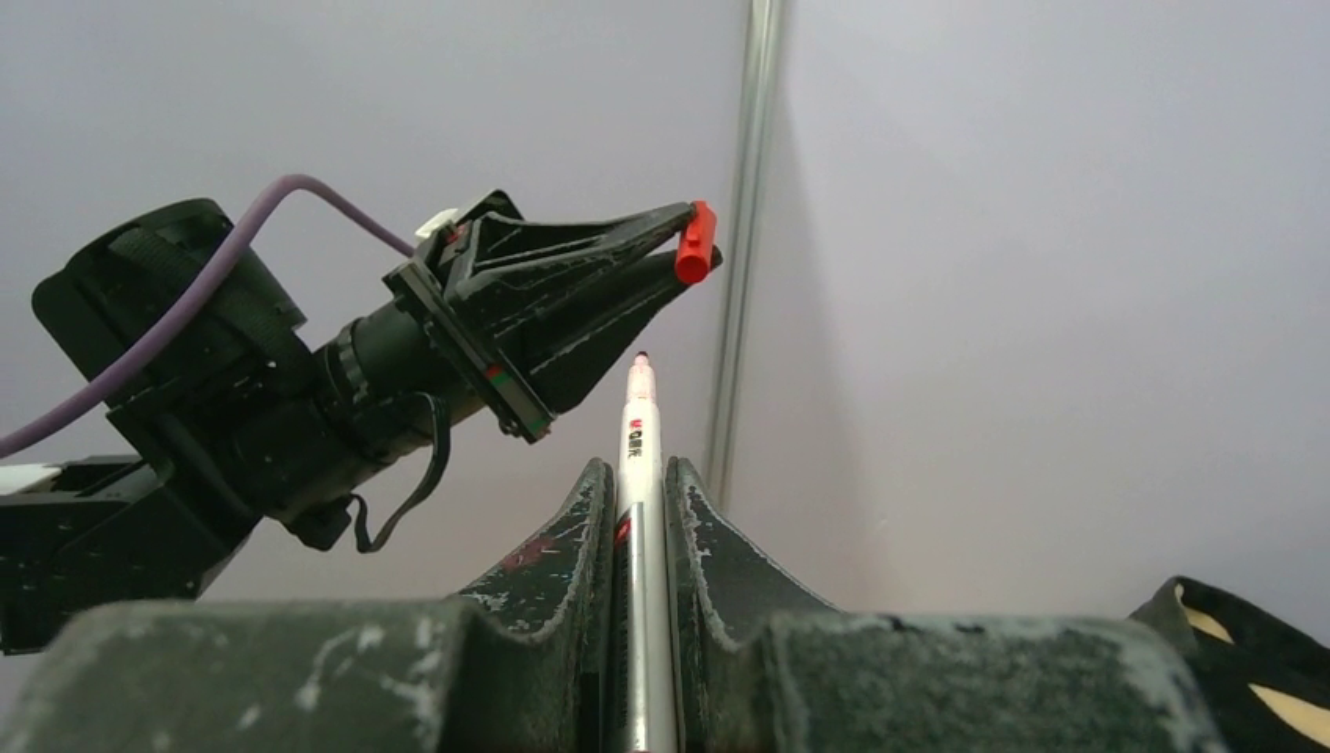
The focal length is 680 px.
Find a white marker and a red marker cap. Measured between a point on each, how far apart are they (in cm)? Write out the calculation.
White marker: at (643, 502), depth ≈ 13.0 cm
Red marker cap: at (700, 234), depth ≈ 22.3 cm
Offset across the image ≈ 7.3 cm
Depth offset = 22.3 - 13.0 = 9.3 cm
Straight-line distance = sqrt(offset across the image^2 + depth offset^2) = sqrt(7.3^2 + 9.3^2) = 11.8 cm
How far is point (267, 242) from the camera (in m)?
0.646
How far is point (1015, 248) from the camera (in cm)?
69.5
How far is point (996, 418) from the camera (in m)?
0.717
